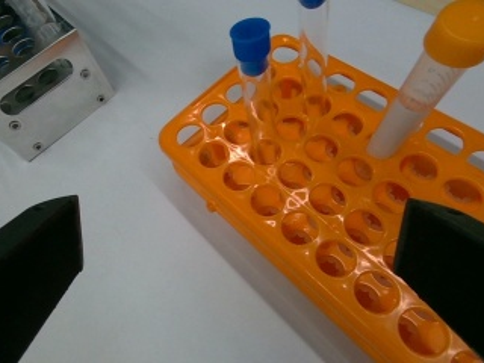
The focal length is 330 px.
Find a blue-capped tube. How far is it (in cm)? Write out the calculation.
Pixel: (316, 80)
Edge pixels: (300, 61), (327, 61)
Apparent size = 327 - 300 = 27 px
Physical size ≈ 1.5 cm
Distance = focal length * physical size / apparent size = 330 * 1.5 / 27 = 18.3 cm
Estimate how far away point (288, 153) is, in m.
0.191
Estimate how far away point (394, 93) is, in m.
0.194
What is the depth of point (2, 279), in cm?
6.2
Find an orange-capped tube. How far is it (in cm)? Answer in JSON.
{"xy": [469, 26], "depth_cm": 10.6}
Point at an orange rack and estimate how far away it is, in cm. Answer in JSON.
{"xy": [312, 203], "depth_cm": 17.6}
